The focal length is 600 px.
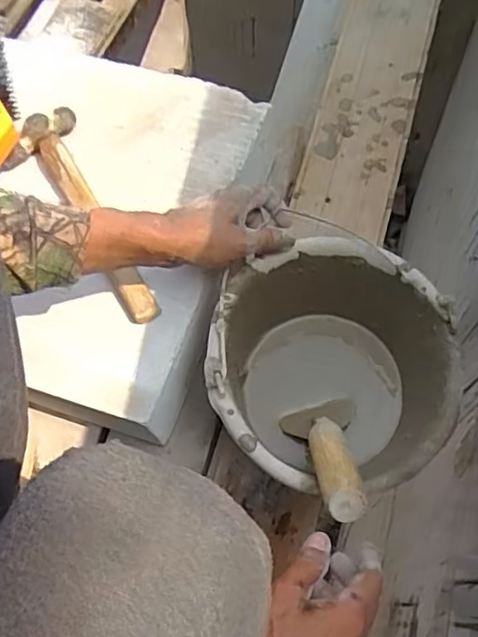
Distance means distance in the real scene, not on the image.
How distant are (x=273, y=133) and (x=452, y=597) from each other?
2.193 ft

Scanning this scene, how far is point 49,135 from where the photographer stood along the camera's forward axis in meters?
0.70

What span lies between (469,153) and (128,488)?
1.66 m

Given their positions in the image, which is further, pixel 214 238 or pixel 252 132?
pixel 252 132

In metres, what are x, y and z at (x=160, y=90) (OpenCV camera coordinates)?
(-0.089, -0.258, 0.741)

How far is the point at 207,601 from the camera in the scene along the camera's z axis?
21.8 centimetres

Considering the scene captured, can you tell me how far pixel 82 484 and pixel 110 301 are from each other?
0.42 metres

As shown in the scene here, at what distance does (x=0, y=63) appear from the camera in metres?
0.76

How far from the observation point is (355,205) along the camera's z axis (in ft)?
2.76

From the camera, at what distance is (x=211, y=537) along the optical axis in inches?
9.35

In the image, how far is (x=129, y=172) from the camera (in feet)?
2.30

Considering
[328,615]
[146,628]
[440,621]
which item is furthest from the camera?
[440,621]

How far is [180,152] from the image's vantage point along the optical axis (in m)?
0.70

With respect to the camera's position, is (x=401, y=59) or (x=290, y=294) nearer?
(x=290, y=294)

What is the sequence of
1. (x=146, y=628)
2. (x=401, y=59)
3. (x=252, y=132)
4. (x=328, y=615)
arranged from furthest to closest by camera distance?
1. (x=401, y=59)
2. (x=252, y=132)
3. (x=328, y=615)
4. (x=146, y=628)

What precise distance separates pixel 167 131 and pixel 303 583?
0.52 metres

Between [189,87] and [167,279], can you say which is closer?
[167,279]

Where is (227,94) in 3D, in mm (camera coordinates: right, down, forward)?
(-12, -250, 725)

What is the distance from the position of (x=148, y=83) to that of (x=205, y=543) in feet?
2.10

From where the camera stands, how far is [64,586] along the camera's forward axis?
8.03 inches

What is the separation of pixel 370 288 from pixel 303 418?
0.15 meters

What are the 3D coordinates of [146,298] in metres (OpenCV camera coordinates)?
(-0.093, -0.018, 0.616)

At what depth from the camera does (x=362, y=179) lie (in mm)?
856
